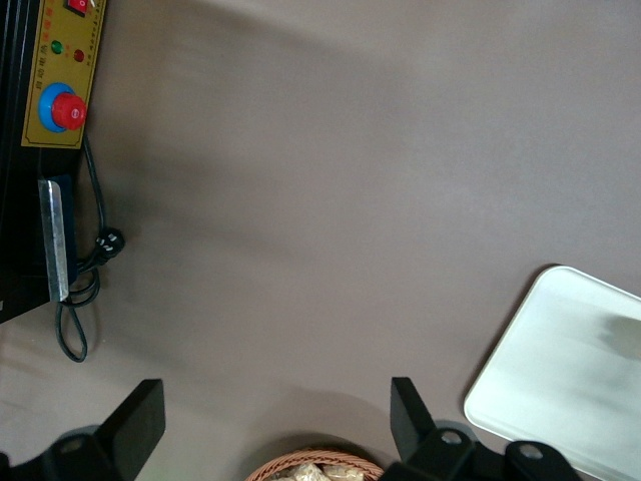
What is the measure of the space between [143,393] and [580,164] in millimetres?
543

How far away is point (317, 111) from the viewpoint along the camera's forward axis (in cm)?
48.6

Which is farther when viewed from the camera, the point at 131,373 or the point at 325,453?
the point at 131,373

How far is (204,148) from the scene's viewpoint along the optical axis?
502 mm

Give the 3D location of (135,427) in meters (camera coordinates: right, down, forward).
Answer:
(-0.055, 0.054, 0.114)

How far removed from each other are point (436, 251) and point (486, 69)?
229 mm

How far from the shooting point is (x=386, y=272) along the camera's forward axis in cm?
52.0

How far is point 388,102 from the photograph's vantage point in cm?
47.9

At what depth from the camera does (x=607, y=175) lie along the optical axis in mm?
484

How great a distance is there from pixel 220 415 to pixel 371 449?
0.750 ft

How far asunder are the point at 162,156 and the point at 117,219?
110 mm

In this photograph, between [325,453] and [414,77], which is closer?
[414,77]

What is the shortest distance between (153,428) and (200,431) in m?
0.523

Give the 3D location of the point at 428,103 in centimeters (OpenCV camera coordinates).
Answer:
(12.9, -17.5, 47.7)

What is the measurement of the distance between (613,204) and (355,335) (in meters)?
0.372

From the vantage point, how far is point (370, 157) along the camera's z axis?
493mm

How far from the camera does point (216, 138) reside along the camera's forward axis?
0.498m

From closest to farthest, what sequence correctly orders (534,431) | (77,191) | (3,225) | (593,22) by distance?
(3,225)
(593,22)
(77,191)
(534,431)

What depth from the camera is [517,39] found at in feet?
1.500

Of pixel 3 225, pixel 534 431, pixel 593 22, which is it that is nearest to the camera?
pixel 3 225

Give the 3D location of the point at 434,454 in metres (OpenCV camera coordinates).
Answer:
(0.026, 0.049, 0.090)

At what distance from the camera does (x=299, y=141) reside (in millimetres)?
494

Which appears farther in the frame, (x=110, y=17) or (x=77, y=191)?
(x=77, y=191)
